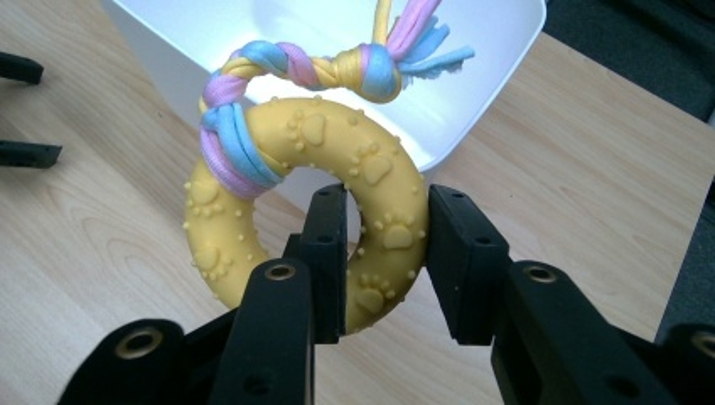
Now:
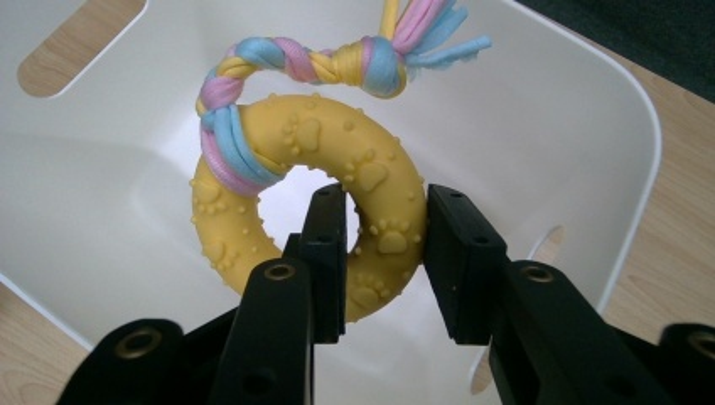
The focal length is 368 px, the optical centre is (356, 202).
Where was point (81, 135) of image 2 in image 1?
[165, 31]
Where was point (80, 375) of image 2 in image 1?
on the gripper
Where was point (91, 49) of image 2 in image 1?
out of view
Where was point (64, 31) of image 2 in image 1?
out of view
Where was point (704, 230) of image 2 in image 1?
[618, 162]
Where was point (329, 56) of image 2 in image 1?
moved
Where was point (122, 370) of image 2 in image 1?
on the gripper
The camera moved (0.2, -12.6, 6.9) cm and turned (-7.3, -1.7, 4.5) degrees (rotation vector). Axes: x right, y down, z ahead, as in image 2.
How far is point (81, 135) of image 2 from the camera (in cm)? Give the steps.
Match in image 1: (165, 31)
Lens distortion: small
Without the rotation = (165, 31) rotated by (7.3, 1.7, -4.5) degrees = (151, -10)
Shift in y = -10 - 135 = -145 px
Pixels from centre = -10 - 202 = -212 px
Depth = (focal length * move down - pixels from centre * move ahead) / shift = (368 * (-12.6) - (-212) * 6.9) / (-145) = (-4636.8 - (-1462.8)) / (-145) = -3174 / (-145) = 21.9 cm
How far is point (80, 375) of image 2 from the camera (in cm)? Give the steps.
Match in image 1: it moves with the camera, so can't triangulate
Estimated depth ≈ 5.1 cm
